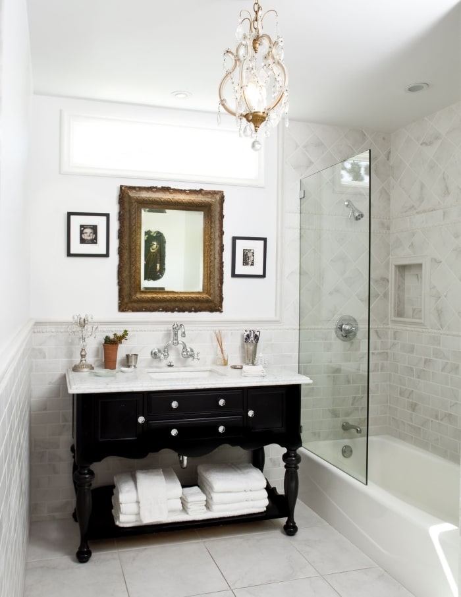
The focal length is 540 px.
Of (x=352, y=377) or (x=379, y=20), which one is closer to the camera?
(x=379, y=20)

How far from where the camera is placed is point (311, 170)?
372cm

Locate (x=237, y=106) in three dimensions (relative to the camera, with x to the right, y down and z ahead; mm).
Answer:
(26, -711, 2006)

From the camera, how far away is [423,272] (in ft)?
11.7

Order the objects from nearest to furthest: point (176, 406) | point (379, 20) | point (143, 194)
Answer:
1. point (379, 20)
2. point (176, 406)
3. point (143, 194)

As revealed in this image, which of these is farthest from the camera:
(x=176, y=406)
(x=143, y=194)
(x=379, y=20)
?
(x=143, y=194)

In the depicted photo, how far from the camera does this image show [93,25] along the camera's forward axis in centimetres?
240

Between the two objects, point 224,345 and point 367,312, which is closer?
point 367,312

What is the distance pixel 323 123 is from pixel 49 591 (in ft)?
10.4

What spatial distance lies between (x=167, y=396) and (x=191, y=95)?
5.82 ft

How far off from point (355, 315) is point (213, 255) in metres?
1.01

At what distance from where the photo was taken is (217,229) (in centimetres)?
352

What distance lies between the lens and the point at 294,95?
3.21m

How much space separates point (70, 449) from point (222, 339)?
45.9 inches

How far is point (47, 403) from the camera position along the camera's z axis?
3273mm

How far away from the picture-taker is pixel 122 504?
2779 millimetres

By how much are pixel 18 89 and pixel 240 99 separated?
83 cm

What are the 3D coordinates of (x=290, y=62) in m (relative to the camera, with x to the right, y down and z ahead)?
(0.31, -1.20, 2.75)

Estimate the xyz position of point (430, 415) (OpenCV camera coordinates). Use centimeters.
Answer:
(129, 75, 349)

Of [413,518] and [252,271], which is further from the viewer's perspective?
[252,271]

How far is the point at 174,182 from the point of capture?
3.46 meters

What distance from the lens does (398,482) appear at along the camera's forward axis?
138 inches

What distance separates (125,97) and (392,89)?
157cm
